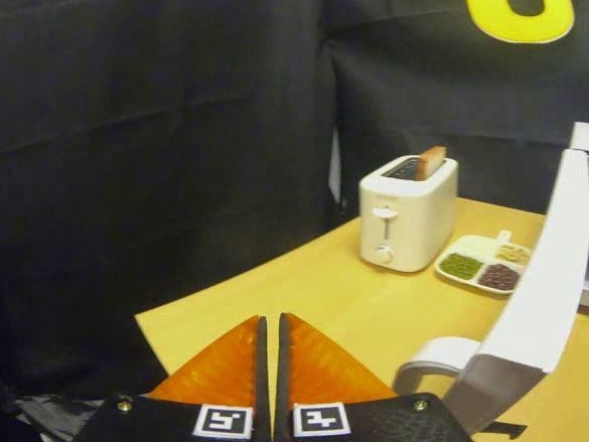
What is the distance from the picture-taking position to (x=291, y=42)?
83.1cm

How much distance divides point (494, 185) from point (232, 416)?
87.8cm

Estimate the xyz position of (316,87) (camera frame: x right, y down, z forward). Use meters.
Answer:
(0.073, -0.468, 0.934)

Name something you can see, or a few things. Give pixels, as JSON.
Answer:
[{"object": "microwave door", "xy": [533, 287]}]

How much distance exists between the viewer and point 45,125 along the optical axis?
1.762 feet

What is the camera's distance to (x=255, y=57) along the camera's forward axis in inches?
30.82

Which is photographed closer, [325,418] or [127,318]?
[325,418]

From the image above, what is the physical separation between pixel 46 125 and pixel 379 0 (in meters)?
0.978

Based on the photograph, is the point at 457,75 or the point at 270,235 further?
the point at 270,235

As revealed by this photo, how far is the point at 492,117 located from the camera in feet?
2.251

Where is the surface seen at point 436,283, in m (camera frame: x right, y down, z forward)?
(0.227, 0.119, 0.489)

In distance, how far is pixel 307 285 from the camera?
21.32 inches

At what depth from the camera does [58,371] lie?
2.341 ft

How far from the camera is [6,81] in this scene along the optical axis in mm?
440

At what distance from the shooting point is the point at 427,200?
45.7 centimetres

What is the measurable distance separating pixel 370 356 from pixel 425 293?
160 mm

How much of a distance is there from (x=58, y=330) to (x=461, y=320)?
934mm

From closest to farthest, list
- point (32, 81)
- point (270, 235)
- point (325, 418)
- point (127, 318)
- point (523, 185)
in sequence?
point (325, 418) < point (32, 81) < point (523, 185) < point (127, 318) < point (270, 235)
